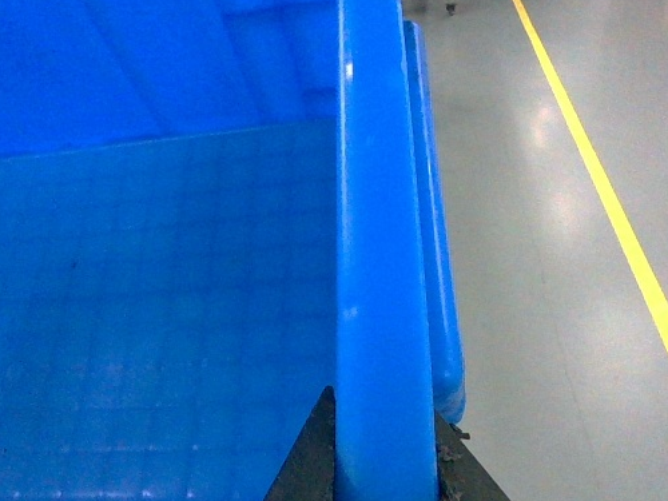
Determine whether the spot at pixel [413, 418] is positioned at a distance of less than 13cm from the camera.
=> yes
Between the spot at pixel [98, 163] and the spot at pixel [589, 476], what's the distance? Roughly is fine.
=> 120cm
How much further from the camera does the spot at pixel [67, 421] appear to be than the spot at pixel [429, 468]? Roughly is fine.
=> 18cm
